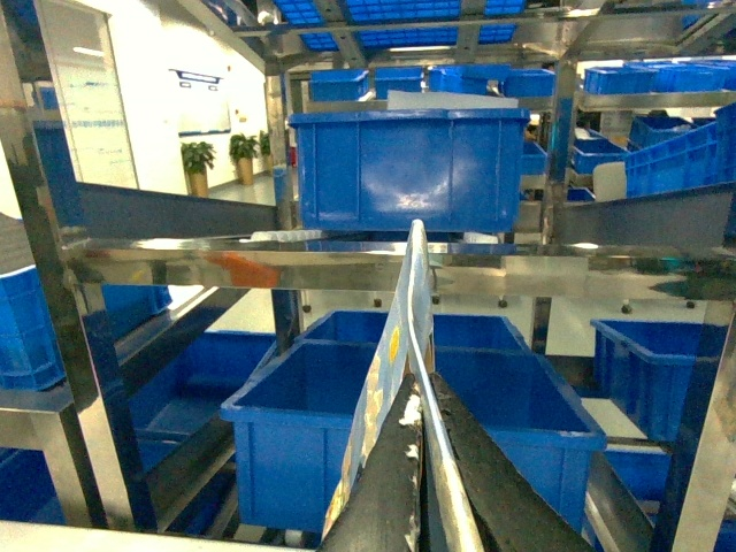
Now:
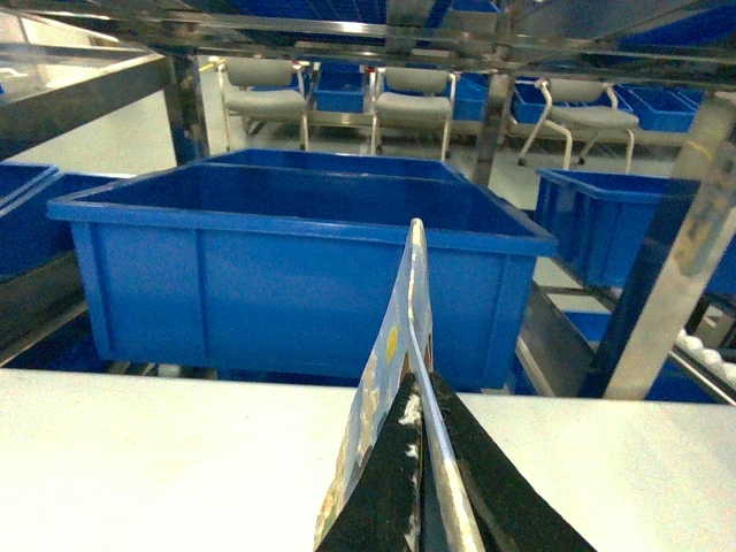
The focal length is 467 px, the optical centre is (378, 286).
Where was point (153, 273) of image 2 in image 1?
[289, 459]
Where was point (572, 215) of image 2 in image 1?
[628, 371]
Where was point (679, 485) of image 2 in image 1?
out of view
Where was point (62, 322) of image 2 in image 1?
[202, 485]
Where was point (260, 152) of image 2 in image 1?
[344, 315]
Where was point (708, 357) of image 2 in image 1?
out of view
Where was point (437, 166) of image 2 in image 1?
[499, 324]
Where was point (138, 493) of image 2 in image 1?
out of view
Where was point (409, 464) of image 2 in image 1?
on the gripper
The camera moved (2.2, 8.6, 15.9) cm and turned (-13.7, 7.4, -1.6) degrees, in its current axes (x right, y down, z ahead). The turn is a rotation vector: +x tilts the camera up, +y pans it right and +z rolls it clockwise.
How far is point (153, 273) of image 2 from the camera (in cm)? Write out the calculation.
Same point in image 1: (289, 459)
Lens distortion: small
Corrected for the turn = (289, 459) rotated by (13.7, -7.4, 1.6) degrees = (228, 340)
Disparity in x = 228 − 153 = 75 px
Pixels from centre = 228 − 378 = -150 px
Depth = (focal length × move right − pixels from centre × move ahead) / disparity = (467 × 2.2 − (-150) × 15.9) / 75 = (1027.4 − (-2385)) / 75 = 3412.4 / 75 = 45.5 cm
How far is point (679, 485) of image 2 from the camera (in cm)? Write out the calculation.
Same point in image 1: out of view, so can't triangulate
Depth by eye ≈ 35.1 cm
